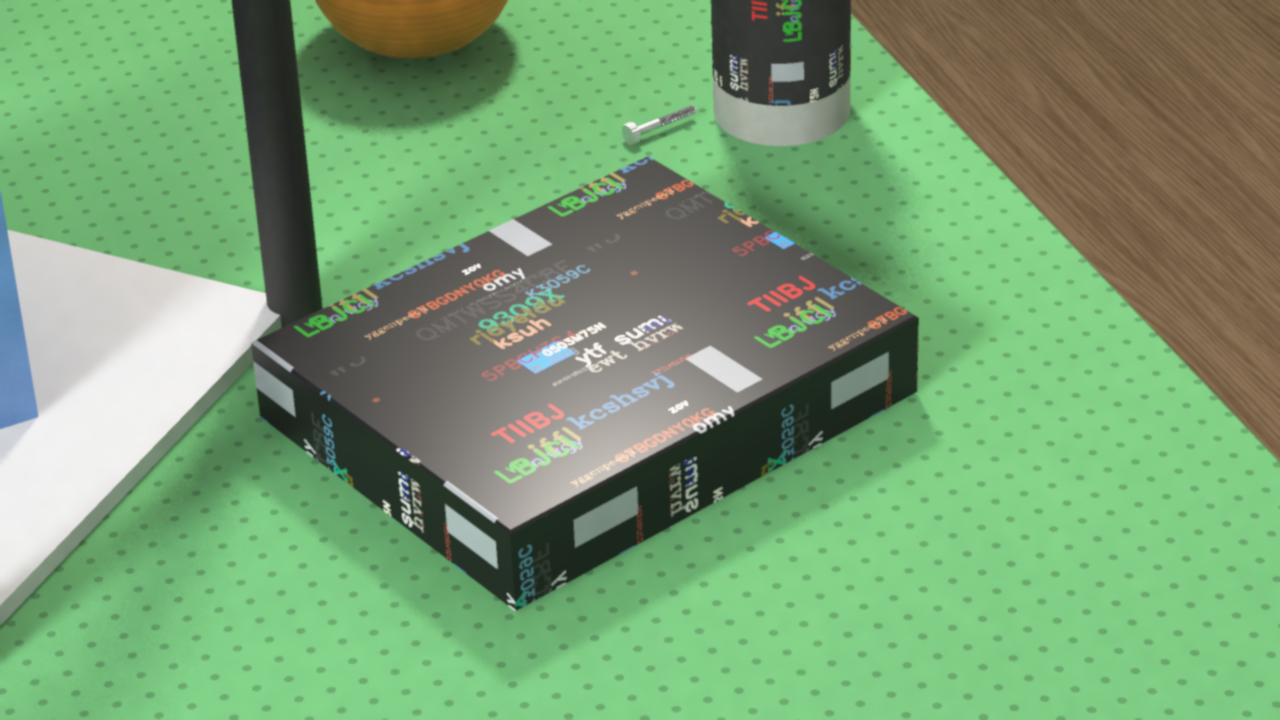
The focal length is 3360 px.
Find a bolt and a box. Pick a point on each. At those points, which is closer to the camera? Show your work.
Bolt: pixel (635, 131), depth ≈ 107.9 cm
Box: pixel (584, 376), depth ≈ 93.1 cm
Compare the depths: 93.1 < 107.9
Closer to the camera: box
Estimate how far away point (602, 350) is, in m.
0.941
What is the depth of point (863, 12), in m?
2.399
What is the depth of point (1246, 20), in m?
2.372
